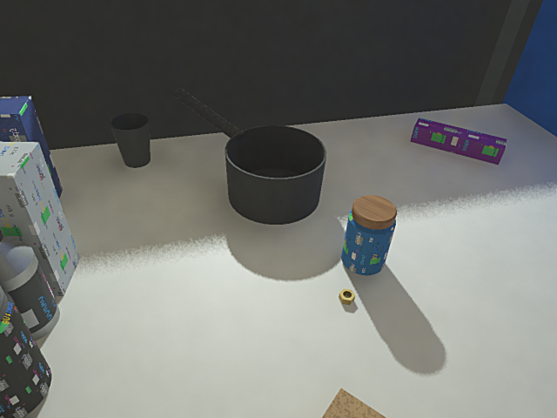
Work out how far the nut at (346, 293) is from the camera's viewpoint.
605 millimetres
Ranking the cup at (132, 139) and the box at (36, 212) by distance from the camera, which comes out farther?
The cup
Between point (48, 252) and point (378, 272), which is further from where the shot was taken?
Point (378, 272)
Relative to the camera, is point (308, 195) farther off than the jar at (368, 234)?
Yes
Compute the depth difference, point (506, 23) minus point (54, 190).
1444 millimetres
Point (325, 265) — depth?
652 millimetres
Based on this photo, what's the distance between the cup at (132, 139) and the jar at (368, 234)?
464 millimetres
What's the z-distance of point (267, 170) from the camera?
835 millimetres
